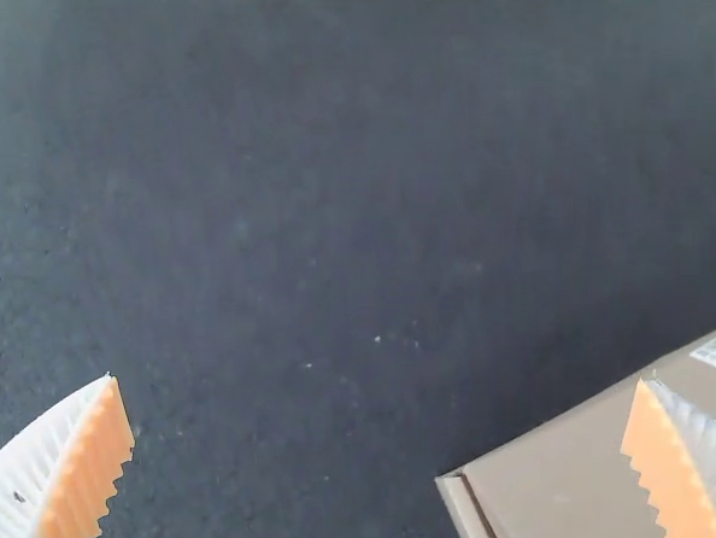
**Based on this photo, what's the distance between the point at <632, 496> and the point at <605, 493> (millimeters)? Use a full sentence.**
The distance separating the point at <632, 496> and the point at <605, 493> is roughly 10 mm.

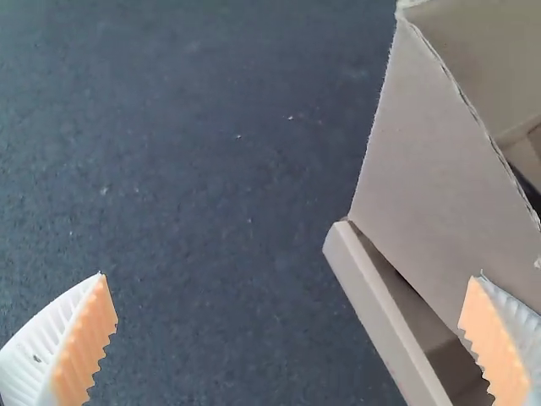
**Based on this photo, what's the distance between the point at <245, 236> and the point at <135, 37> (millimeters)? Use a full sentence.**
The distance separating the point at <245, 236> and the point at <135, 37> is roughly 175 mm.

